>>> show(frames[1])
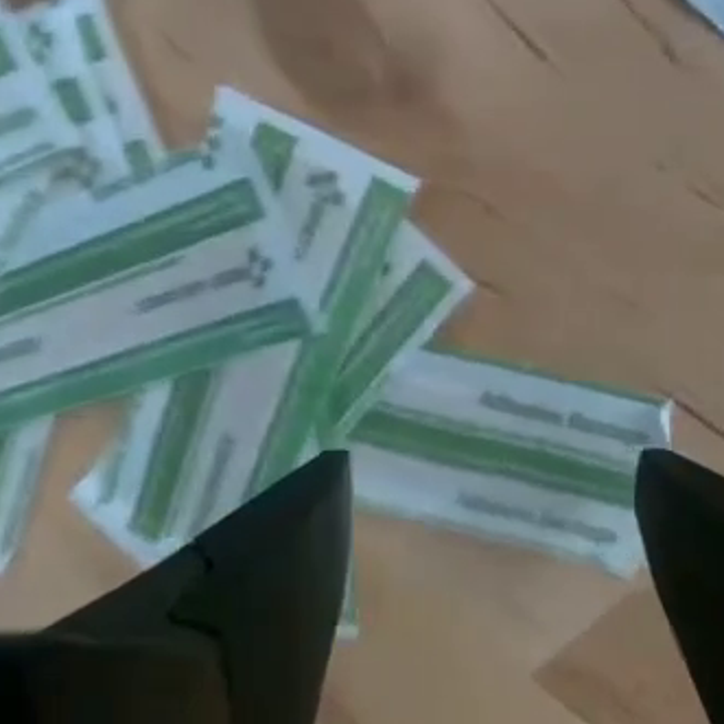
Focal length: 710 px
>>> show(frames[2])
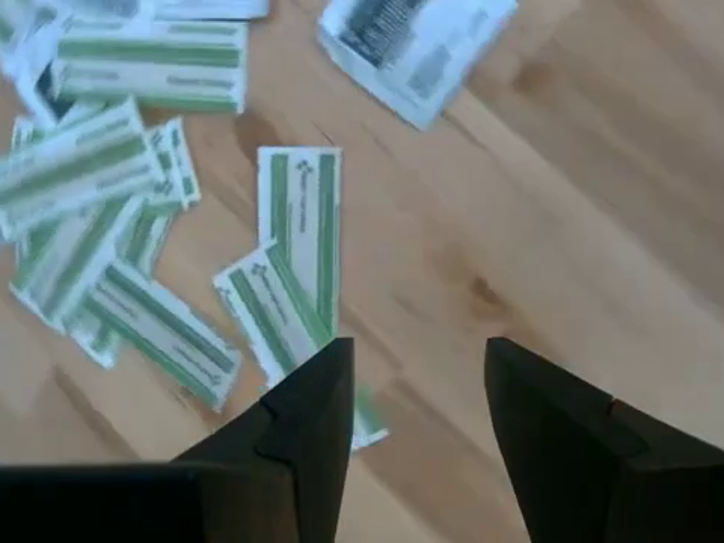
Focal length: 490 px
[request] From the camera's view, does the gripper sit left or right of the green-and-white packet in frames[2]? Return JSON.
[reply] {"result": "right"}
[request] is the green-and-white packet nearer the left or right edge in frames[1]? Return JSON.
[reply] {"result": "right"}
